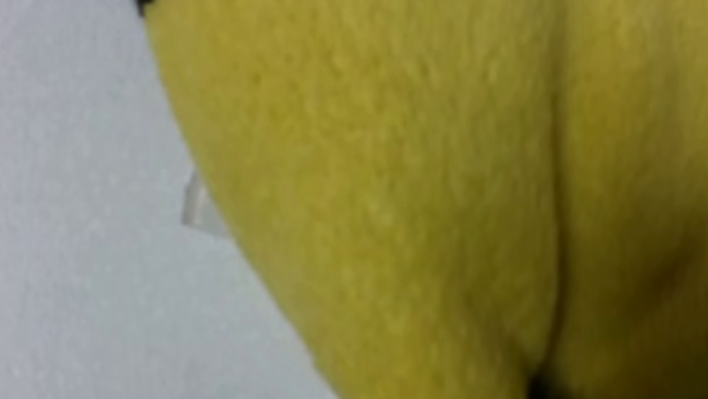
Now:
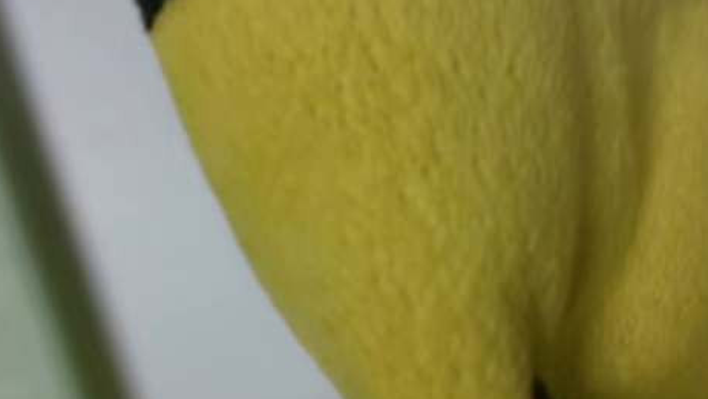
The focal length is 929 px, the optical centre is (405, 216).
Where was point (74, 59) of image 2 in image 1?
out of view
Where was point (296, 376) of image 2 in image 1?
out of view
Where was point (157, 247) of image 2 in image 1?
out of view
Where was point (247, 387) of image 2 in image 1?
out of view
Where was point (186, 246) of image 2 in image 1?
out of view
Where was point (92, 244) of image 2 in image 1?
out of view
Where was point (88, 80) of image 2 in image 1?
out of view
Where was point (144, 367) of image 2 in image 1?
out of view
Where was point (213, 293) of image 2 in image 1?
out of view
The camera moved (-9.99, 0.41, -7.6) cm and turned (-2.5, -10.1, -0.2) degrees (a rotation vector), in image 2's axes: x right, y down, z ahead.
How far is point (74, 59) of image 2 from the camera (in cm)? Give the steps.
Same point in image 1: out of view, so can't triangulate
Depth by eye ≈ 20.0 cm
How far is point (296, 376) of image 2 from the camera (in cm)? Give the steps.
Same point in image 1: out of view, so can't triangulate
Depth by eye ≈ 20.2 cm
